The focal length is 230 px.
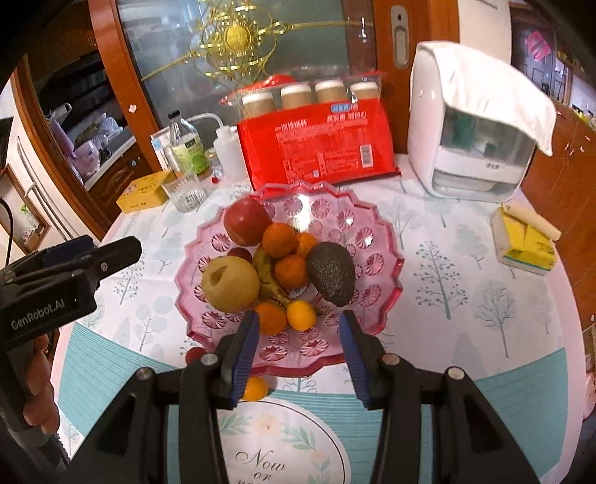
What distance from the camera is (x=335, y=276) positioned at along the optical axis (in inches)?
9.65

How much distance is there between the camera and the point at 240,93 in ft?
1.048

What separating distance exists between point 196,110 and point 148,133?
184 millimetres

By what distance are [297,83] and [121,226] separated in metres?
0.568

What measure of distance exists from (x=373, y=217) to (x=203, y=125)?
0.458 m

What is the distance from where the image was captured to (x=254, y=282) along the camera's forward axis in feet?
0.822

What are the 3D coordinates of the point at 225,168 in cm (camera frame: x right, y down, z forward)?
(-16.6, -20.1, 47.3)

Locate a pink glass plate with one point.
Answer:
(373, 231)

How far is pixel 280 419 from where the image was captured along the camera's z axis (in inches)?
8.26

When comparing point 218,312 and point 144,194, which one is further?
point 144,194

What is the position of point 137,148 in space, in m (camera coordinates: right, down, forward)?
(-1.159, -0.777, 1.195)

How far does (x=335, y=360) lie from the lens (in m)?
0.183

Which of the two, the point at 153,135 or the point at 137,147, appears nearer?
the point at 153,135

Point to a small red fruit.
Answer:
(194, 353)

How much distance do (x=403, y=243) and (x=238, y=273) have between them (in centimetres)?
24.8

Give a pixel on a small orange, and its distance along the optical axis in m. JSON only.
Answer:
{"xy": [254, 388], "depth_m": 0.213}

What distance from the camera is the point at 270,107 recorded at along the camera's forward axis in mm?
328

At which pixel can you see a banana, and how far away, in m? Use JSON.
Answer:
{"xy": [269, 284], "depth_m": 0.282}

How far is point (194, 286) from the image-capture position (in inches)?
10.58

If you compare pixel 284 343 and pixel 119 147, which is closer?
pixel 284 343

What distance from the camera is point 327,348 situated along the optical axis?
20.5cm
